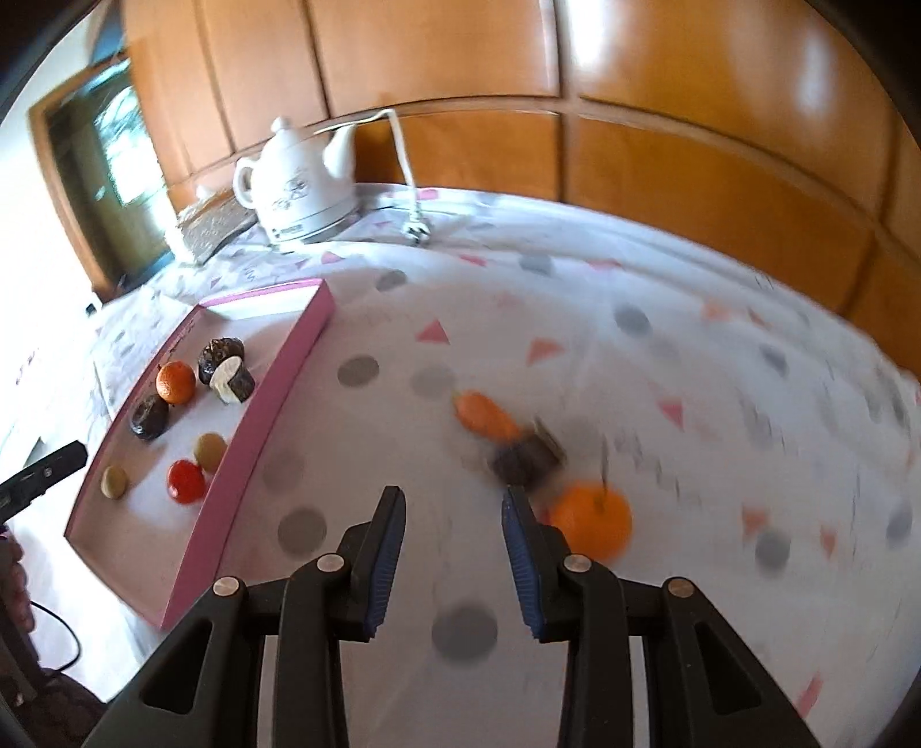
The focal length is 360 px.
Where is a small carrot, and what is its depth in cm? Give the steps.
Location: (487, 416)
Endpoints: (473, 434), (497, 403)
Apparent size = √((497 − 473)² + (434 − 403)²) = 39 px
True size ≈ 2.2 cm
Depth = focal length × true size ÷ apparent size = 360 × 2.2 ÷ 39 = 20.3 cm
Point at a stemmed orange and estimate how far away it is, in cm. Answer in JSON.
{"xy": [593, 521], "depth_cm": 13.8}
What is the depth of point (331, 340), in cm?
27.4
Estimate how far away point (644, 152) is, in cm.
25.8
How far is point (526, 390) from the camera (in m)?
0.226
